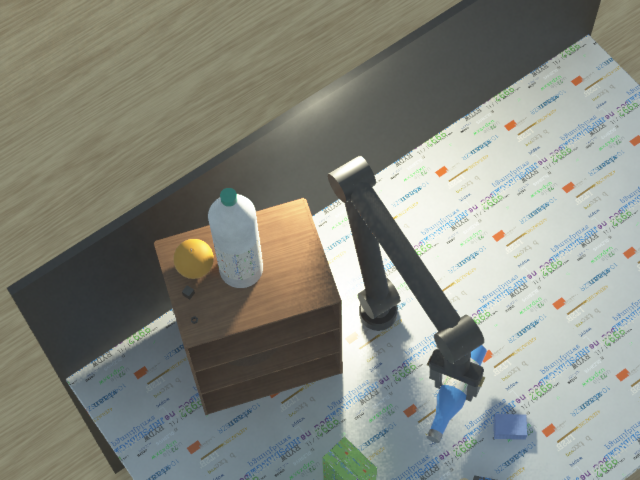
distance between the box at [510, 426] and the bottle at [236, 239] (m): 0.84
range to the box at [510, 426] (m): 2.84
the point at [357, 159] / the point at [336, 60] distance (m): 1.66
camera-to-bottle at [236, 239] distance (m): 2.39
range to the point at [369, 300] (m): 2.88
line length the point at [495, 174] to the point at [369, 300] (m): 0.51
the point at [357, 159] camera depth (m): 2.60
